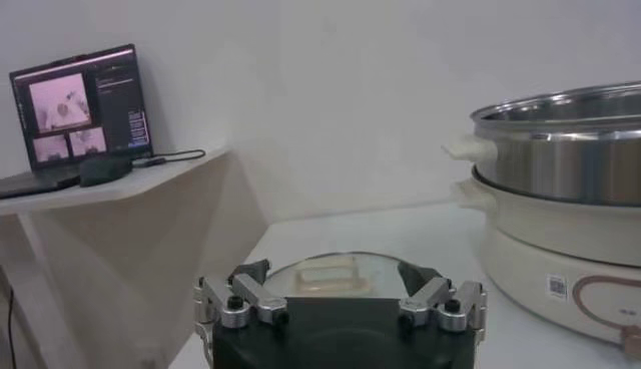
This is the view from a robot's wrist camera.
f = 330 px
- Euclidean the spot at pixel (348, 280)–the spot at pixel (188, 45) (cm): 62.5
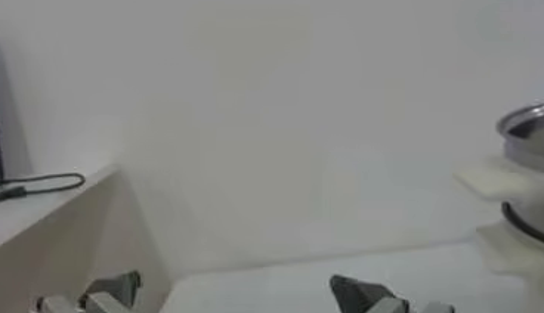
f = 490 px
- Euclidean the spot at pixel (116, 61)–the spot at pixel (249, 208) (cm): 30.5
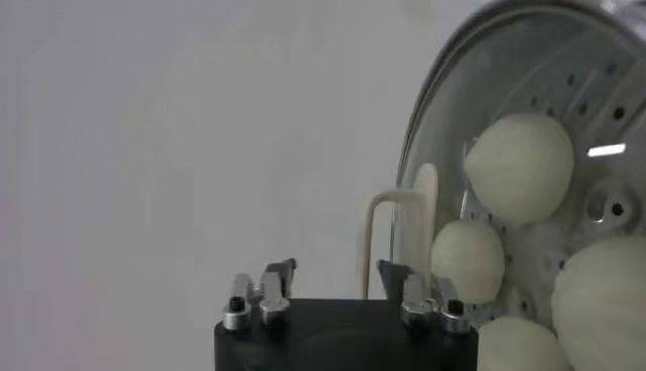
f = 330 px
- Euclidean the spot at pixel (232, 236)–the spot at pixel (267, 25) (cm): 34.5
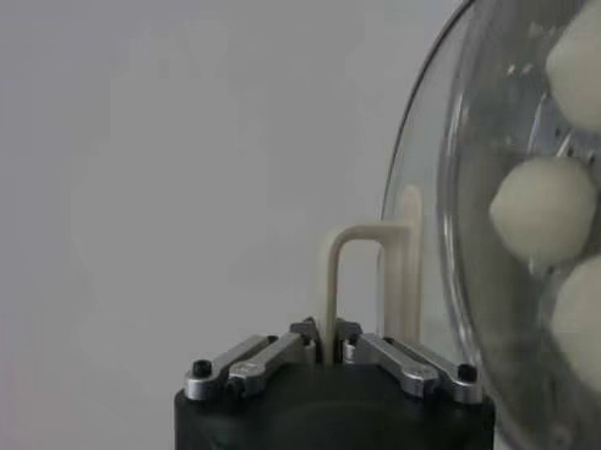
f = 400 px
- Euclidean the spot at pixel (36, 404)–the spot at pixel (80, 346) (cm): 9.3
